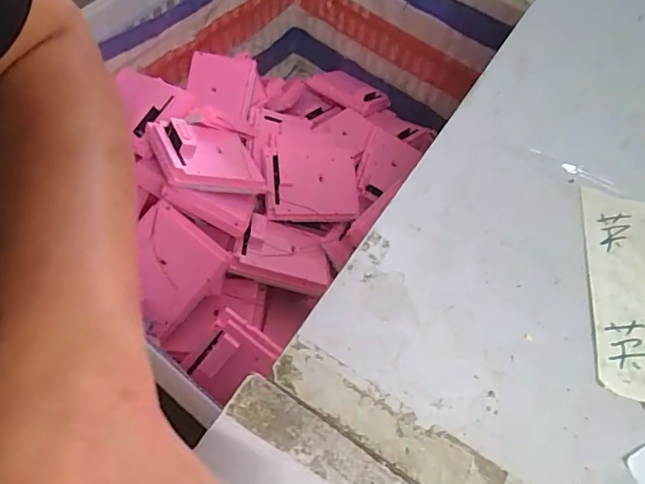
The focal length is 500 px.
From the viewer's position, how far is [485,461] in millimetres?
263

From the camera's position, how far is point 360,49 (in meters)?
1.089

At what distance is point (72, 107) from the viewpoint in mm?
253

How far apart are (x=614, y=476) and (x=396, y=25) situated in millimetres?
902

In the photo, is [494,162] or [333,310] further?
[494,162]

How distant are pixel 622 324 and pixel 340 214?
571mm

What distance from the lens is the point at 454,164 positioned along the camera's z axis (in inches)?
13.90

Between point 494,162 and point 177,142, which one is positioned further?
point 177,142

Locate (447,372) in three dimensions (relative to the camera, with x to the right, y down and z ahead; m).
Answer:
(0.070, 0.074, 0.284)

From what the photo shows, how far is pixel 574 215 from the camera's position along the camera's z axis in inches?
13.59

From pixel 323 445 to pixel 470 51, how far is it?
872mm

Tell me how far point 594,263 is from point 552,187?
0.062m

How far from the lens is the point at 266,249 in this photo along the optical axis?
76.2 centimetres

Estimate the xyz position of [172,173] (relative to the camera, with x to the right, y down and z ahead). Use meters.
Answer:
(-0.211, -0.097, 0.705)

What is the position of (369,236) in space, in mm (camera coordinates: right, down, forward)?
(30, -3, 320)

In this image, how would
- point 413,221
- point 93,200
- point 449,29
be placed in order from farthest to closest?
point 449,29 → point 413,221 → point 93,200

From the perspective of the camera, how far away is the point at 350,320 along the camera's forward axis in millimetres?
293

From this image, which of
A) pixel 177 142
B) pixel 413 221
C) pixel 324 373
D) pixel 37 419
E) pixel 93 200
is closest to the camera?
pixel 37 419

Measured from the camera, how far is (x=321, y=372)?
10.90 inches

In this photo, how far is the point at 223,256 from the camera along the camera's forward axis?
2.332 ft

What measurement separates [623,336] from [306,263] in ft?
1.699

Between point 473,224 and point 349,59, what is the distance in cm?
91.7
